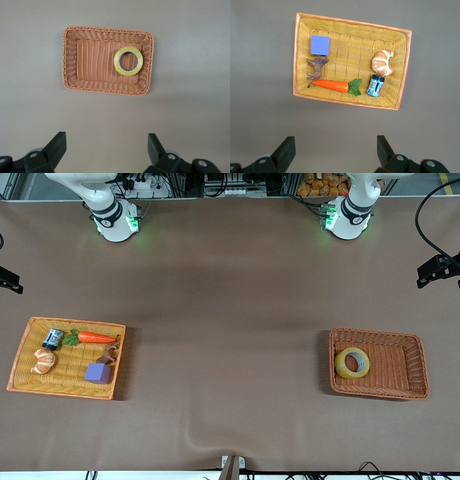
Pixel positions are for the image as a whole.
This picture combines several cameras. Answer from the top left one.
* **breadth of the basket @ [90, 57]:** 241 mm
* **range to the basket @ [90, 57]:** 589 mm
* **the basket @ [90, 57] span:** 344 mm
